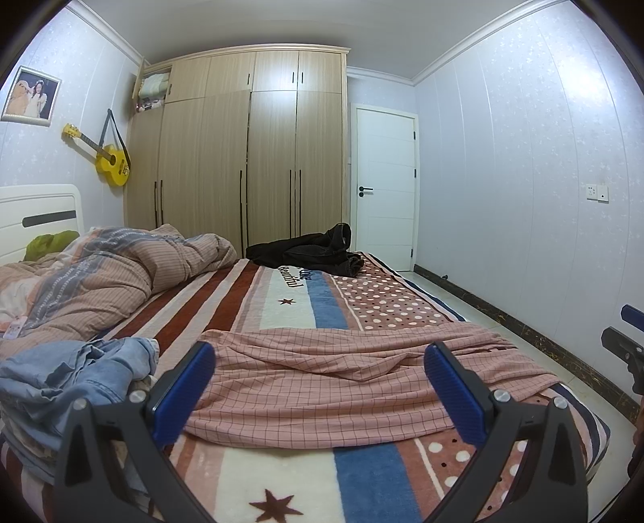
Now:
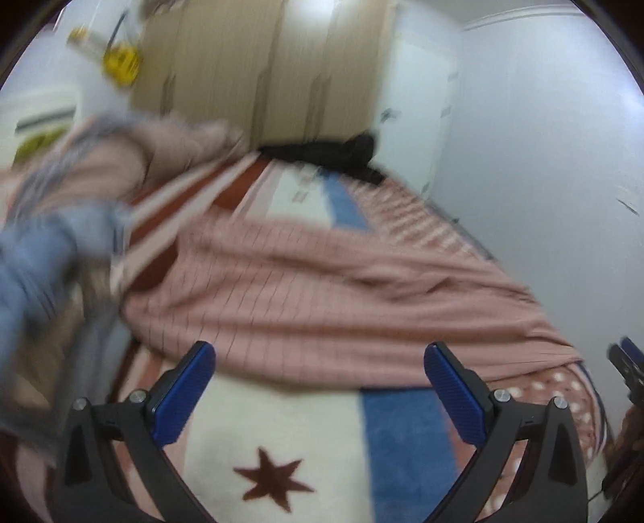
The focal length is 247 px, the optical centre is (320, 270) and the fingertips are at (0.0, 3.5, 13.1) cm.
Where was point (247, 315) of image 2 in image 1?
[252, 407]
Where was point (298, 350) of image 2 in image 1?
[289, 427]
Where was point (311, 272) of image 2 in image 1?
[296, 371]
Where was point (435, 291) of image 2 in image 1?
[395, 370]
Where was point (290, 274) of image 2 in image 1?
[280, 375]
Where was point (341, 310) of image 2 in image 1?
[319, 397]
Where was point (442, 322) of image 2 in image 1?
[401, 393]
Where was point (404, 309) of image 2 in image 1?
[369, 388]
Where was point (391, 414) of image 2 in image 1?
[358, 464]
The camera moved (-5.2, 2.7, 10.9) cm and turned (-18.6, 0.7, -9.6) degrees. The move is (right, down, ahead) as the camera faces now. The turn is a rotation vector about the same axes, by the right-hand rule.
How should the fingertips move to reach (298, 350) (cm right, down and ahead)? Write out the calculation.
Same point in image 1: (289, 427)
Lens distortion: too large to triangulate
Estimated depth ≈ 21.2 cm
Right of the camera ≈ -1.9 cm
Down from the camera ≈ 7.1 cm
From the fingertips = (right, down, depth) - fingertips = (-1.9, 7.1, 21.2) - (0.0, 3.5, 13.1) = (-1.9, 3.6, 8.1) cm
Between the fingers? no
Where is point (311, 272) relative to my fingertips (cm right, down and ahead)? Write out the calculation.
Same point in image 1: (296, 371)
Lens distortion: too large to triangulate
Estimated depth ≈ 33.0 cm
Right of the camera = (x - centre x) · depth / focal length = (311 - 320) · 33.0 / 247 = -1.2 cm
Down from the camera = (y - centre y) · depth / focal length = (272 - 270) · 33.0 / 247 = 0.3 cm
From the fingertips = (right, down, depth) - fingertips = (-1.2, 0.3, 33.0) - (0.0, 3.5, 13.1) = (-1.2, -3.2, 19.9) cm
Between the fingers? no
